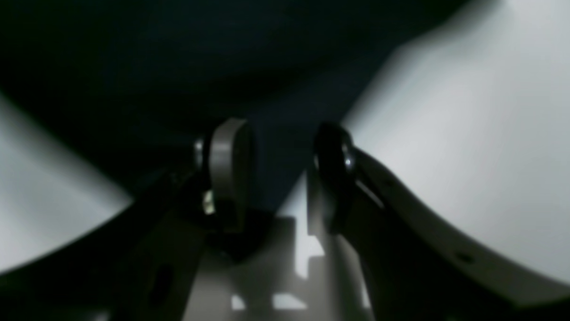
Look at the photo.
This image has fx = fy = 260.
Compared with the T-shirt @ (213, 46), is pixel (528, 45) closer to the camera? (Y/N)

N

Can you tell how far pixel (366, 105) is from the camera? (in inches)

5.5 inches

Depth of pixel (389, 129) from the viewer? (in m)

0.150 metres

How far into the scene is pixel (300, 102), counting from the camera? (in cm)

13.2 centimetres

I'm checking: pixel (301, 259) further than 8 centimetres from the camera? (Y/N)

Y

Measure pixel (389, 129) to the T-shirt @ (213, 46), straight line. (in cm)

10.5 centimetres

